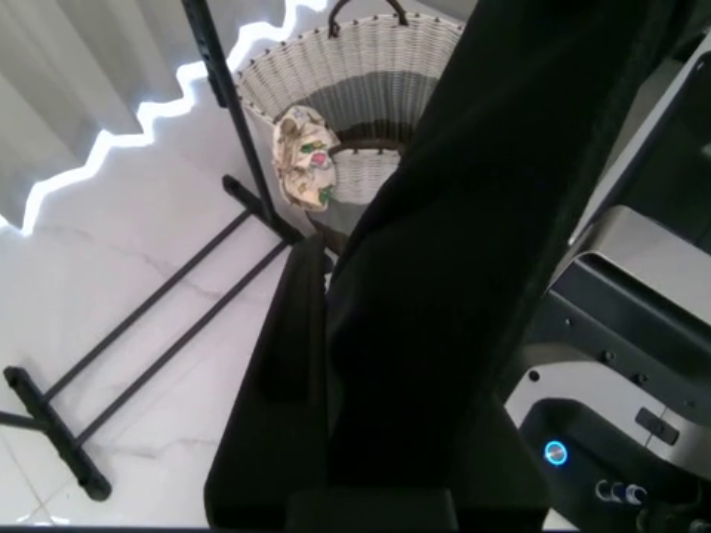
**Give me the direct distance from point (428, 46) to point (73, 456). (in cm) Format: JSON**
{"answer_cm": 111.6}

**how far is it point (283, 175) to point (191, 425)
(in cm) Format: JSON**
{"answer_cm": 59.6}

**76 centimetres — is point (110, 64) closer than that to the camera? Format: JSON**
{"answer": false}

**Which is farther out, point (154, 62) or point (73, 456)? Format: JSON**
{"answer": "point (154, 62)"}

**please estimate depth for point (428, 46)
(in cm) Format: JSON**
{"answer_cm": 96.7}

